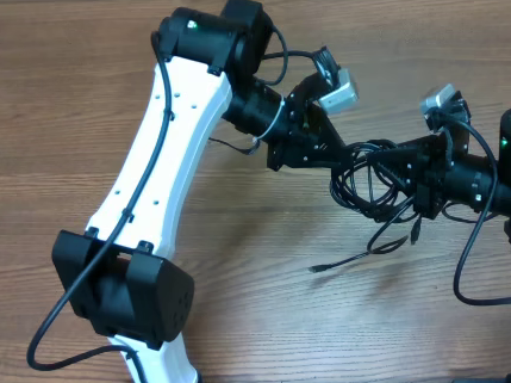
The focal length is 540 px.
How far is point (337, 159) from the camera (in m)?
0.664
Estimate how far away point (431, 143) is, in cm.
62.2
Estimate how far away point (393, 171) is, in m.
0.656
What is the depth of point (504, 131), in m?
0.518
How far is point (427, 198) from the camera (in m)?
0.609
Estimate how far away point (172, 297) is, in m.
0.468
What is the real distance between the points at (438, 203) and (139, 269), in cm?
33.0
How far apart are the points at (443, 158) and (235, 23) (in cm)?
26.2
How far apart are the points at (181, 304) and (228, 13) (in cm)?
30.9
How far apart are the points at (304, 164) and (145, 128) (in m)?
0.215
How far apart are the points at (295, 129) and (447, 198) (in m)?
0.186
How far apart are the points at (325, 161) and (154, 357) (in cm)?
28.5
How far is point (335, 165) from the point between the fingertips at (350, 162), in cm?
2.1
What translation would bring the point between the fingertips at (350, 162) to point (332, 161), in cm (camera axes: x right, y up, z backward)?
-2.2, 0.1, 1.2
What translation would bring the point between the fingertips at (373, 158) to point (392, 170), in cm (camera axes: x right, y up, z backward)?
2.2, -1.5, 1.1
